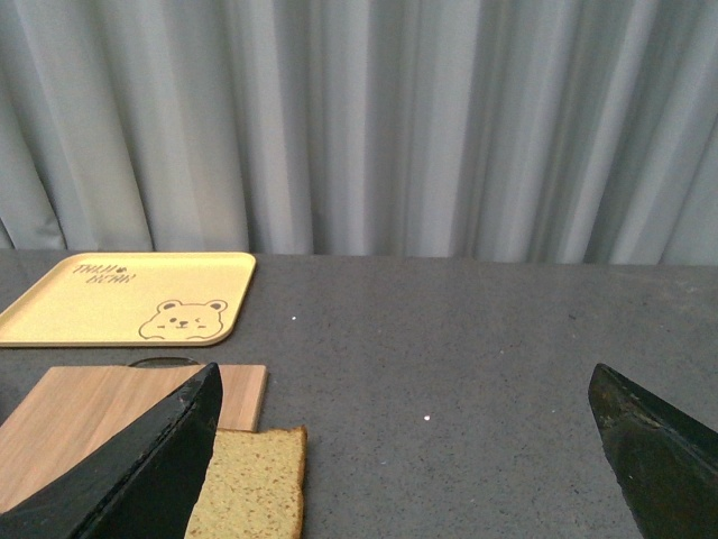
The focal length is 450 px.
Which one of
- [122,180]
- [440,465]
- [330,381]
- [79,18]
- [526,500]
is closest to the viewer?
[526,500]

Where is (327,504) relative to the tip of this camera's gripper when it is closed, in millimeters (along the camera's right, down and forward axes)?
(-34, 164, 261)

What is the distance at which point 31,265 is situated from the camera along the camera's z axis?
2.309ft

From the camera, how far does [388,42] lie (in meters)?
0.610

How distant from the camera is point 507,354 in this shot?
1.736 ft

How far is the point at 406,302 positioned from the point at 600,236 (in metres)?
0.370

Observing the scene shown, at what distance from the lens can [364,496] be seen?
0.367 meters

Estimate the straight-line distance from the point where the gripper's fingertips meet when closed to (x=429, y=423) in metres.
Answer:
0.361

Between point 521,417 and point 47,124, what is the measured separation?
73.5cm

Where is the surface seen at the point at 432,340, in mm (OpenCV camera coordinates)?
(90, 81, 552)

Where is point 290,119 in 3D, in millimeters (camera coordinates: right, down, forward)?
(-101, -225, 645)

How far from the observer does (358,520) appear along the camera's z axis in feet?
1.149

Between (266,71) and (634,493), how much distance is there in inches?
25.14

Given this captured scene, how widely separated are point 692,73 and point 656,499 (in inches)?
27.80

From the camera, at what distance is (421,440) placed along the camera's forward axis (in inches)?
16.42

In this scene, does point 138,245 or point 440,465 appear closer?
point 440,465

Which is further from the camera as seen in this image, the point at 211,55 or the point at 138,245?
the point at 138,245

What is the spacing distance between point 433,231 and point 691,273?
1.362 feet

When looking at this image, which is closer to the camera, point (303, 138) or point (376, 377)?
point (376, 377)

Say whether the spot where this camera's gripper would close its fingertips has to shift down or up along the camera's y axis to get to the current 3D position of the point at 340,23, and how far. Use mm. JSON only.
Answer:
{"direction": "up", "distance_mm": 359}

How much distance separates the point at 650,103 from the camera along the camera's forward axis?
2.080 feet

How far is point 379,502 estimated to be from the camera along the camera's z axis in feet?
1.191

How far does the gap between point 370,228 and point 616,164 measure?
1.278 ft

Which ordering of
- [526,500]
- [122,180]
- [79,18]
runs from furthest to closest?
1. [122,180]
2. [79,18]
3. [526,500]

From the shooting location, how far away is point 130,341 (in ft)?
1.743

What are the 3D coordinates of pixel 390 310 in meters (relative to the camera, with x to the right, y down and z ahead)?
(0.043, 0.048, 0.610)

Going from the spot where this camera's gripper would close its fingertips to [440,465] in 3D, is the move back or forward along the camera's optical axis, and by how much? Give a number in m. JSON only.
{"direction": "forward", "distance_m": 0.293}
